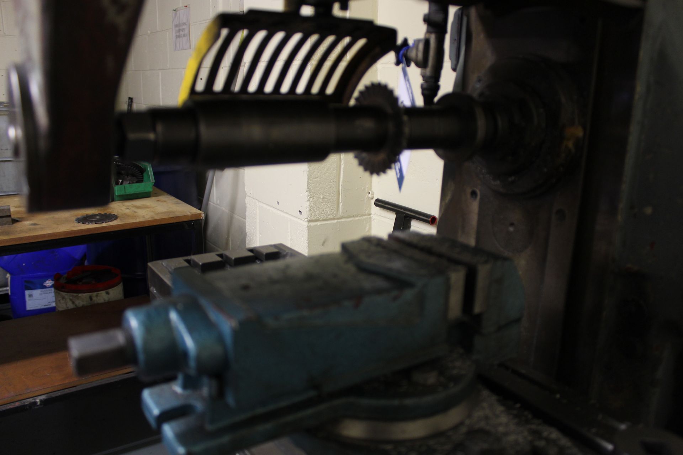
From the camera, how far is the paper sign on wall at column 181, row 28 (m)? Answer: The depth is 4.408 meters.
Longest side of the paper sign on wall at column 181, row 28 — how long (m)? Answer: around 0.266 meters
